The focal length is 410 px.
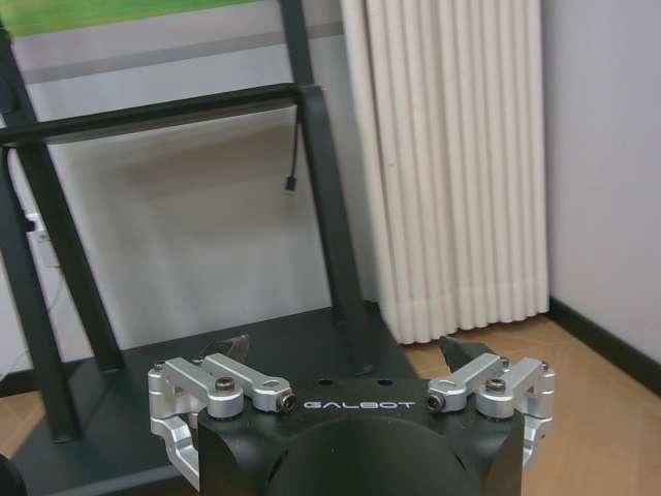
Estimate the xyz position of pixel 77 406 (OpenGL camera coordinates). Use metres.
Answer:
(-0.474, -0.298, -0.771)

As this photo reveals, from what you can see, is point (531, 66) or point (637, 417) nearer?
point (637, 417)

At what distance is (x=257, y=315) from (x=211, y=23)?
0.67 m

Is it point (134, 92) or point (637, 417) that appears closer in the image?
point (637, 417)

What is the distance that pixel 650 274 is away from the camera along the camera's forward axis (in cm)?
66.8

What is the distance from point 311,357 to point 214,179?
45.1cm

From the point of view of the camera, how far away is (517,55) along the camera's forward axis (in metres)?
0.76

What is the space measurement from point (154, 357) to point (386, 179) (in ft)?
2.11

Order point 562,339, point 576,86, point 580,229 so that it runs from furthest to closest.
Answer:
1. point 562,339
2. point 580,229
3. point 576,86

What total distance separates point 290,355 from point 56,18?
32.32 inches

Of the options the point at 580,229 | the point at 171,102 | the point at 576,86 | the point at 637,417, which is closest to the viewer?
the point at 171,102

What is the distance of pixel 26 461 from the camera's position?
25.74 inches

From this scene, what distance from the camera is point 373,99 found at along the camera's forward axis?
77.6 centimetres

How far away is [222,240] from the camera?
0.96 metres

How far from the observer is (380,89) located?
0.76 m

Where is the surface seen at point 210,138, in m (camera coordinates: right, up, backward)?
(-0.254, 0.250, -0.893)

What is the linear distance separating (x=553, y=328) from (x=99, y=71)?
44.84 inches

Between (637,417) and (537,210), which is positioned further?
(537,210)

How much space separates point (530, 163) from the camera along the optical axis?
0.82m

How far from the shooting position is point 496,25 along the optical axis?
2.439ft

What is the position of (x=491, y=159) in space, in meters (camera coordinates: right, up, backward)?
(0.335, 0.186, -0.814)

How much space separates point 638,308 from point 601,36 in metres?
0.47

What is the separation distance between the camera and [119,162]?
88.7 cm
